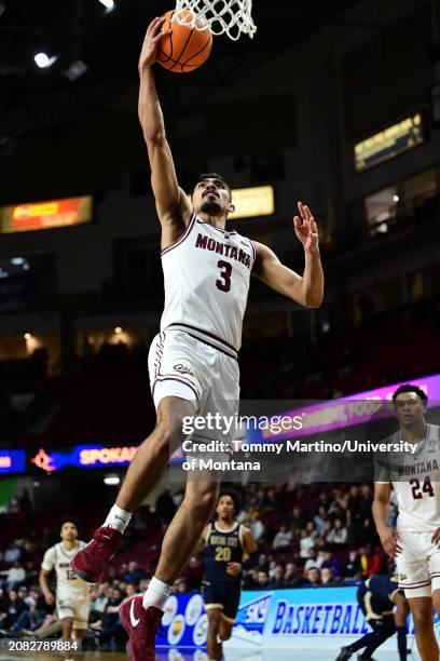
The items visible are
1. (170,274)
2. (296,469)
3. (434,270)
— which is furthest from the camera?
(434,270)

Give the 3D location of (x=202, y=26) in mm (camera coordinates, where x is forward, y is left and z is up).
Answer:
(5910, 109, 1863)

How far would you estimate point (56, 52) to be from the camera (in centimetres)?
2128

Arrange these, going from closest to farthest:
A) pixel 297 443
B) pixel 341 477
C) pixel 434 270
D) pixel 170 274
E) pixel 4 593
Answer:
pixel 170 274 < pixel 297 443 < pixel 341 477 < pixel 4 593 < pixel 434 270

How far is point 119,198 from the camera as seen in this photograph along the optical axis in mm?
36188

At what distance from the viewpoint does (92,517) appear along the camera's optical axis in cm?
2828

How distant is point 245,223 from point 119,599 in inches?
800

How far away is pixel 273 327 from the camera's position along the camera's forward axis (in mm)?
35125

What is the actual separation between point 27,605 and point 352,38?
21.9 meters

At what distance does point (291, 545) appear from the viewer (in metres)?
18.3

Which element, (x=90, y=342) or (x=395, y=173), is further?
(x=90, y=342)

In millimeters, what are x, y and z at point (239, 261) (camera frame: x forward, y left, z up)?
(5836, -121, 415)

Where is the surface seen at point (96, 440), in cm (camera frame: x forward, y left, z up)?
(2914, 374, -331)

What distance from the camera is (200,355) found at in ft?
17.7

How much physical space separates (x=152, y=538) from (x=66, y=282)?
49.4 feet

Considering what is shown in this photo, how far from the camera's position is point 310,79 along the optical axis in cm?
3338

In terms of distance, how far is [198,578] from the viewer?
672 inches

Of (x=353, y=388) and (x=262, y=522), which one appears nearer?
(x=262, y=522)

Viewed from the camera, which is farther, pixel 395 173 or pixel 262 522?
pixel 395 173

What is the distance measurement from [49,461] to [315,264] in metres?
23.8

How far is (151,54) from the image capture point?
5.55 m

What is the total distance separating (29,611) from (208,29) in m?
13.3

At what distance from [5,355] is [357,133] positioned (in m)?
16.3
